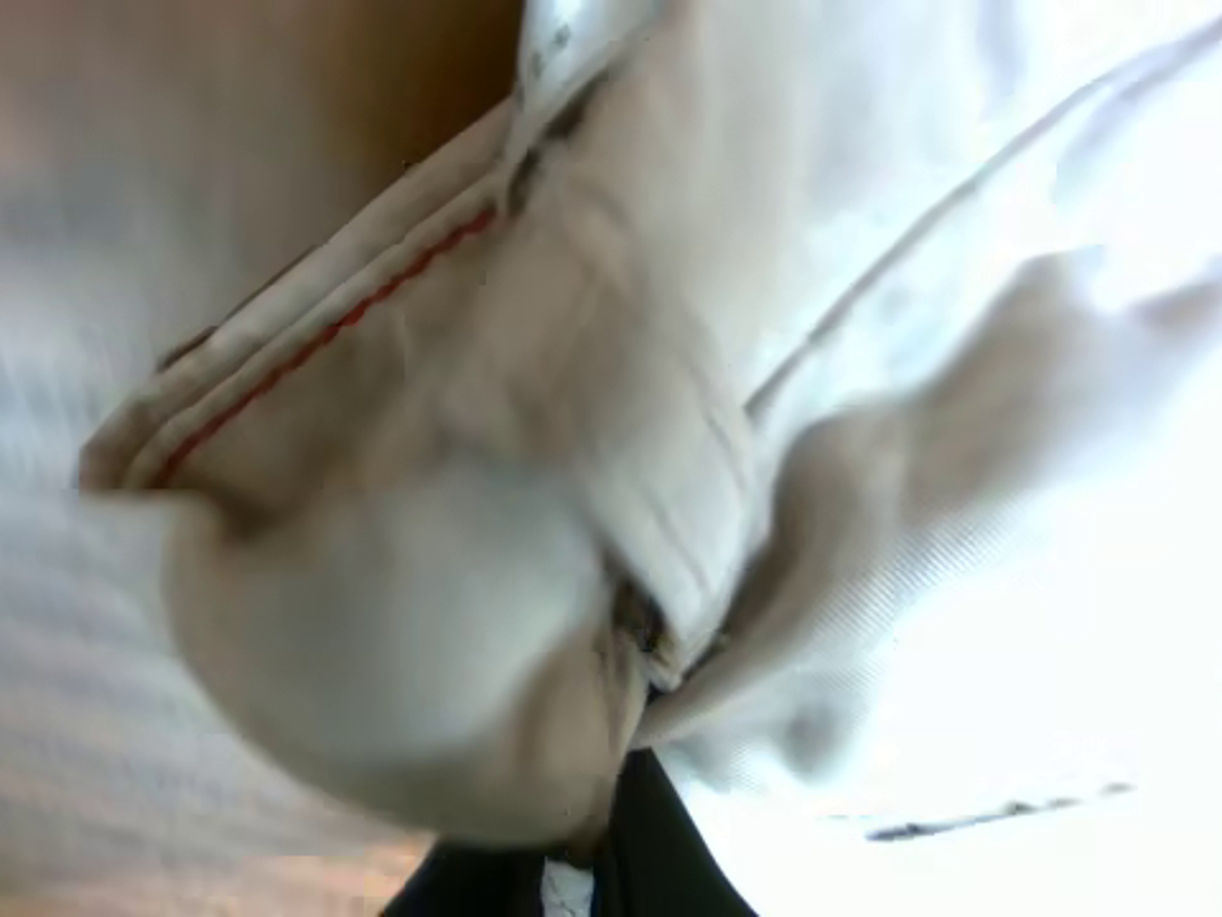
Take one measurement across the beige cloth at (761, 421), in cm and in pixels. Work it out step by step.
Actual span: about 12.8 cm
Endpoints: (110, 421), (1174, 421)
Apparent span = 1174 - 110 = 1064 px
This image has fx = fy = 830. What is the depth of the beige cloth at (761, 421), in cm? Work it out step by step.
Depth = focal length * actual span / apparent span = 830 * 12.8 / 1064 = 10.0 cm
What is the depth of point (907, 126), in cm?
8.6
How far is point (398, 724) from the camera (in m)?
0.094
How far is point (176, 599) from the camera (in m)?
0.095
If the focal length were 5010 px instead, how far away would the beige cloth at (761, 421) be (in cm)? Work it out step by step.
Depth = focal length * actual span / apparent span = 5010 * 12.8 / 1064 = 60.3 cm
